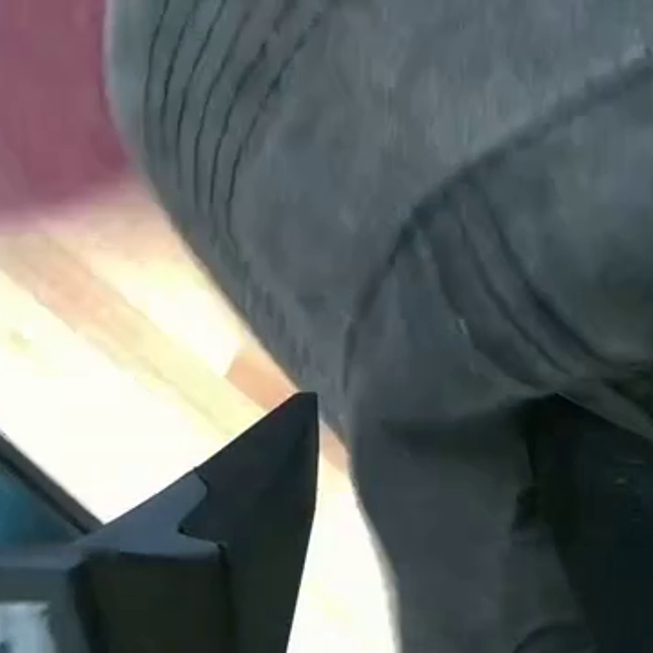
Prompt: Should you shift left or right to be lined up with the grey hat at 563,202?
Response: right

